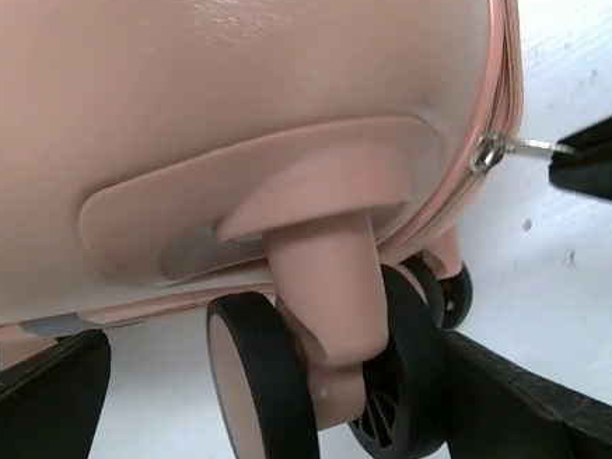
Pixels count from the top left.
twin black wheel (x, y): (x=256, y=405)
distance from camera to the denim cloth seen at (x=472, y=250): Not in this picture
